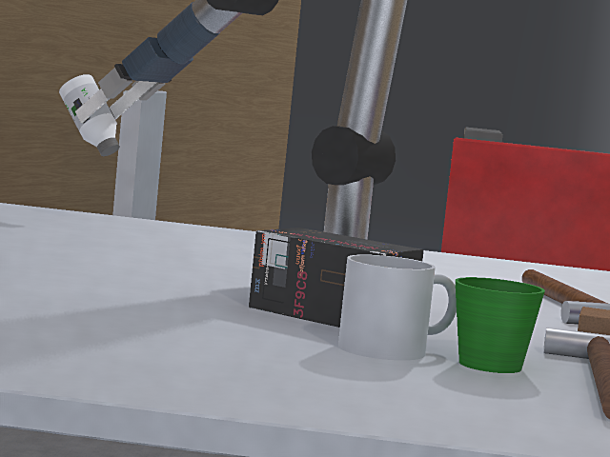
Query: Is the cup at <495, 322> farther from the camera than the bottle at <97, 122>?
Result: no
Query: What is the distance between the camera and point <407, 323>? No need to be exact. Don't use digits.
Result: one hundred thirty-five centimetres
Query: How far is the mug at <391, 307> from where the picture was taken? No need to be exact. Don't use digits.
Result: one hundred thirty-five centimetres
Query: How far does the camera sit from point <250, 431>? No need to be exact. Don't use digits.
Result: one hundred seven centimetres
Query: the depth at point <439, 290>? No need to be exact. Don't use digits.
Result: one hundred eighty-two centimetres
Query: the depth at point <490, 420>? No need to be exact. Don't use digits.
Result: one hundred fifteen centimetres
